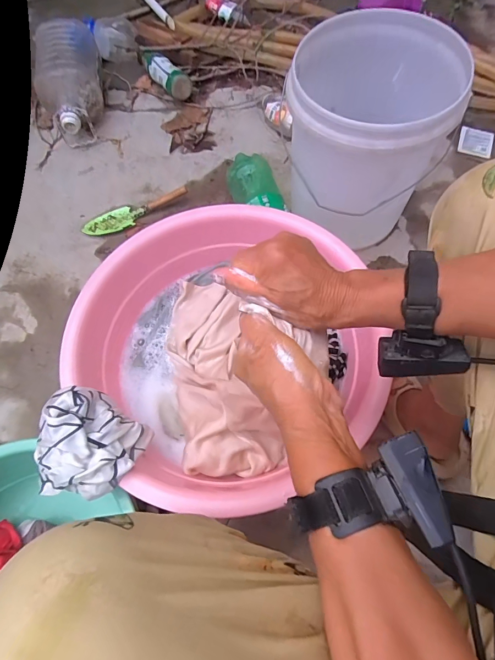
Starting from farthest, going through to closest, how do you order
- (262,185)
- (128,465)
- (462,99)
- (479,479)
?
(262,185) → (462,99) → (128,465) → (479,479)

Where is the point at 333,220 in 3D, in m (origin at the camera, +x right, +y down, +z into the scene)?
(0.182, -0.232, 0.780)

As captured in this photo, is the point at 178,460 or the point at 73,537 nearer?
the point at 73,537

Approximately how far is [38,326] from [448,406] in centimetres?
78.3

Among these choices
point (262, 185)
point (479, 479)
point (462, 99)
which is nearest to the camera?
point (479, 479)

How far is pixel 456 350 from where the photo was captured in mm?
302

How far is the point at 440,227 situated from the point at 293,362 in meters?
0.20

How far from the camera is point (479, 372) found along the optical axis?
328 millimetres

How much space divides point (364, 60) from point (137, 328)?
64.4 centimetres

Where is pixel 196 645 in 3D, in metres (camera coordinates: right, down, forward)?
(-0.025, 0.152, 0.176)

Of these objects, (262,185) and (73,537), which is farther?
(262,185)

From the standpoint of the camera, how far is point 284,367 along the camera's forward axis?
278mm

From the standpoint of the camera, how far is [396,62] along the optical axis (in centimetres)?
66.7

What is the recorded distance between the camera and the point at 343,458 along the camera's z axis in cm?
25.3

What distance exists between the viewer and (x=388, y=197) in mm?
660

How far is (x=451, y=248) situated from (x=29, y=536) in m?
0.71

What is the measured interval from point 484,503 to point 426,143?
485 mm

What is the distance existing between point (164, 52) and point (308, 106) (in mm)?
729

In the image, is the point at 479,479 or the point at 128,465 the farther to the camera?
the point at 128,465

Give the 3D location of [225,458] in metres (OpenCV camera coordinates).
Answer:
(-0.033, 0.189, 0.540)

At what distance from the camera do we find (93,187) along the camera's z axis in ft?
3.02

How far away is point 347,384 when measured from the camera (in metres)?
0.60

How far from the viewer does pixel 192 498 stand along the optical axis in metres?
0.47
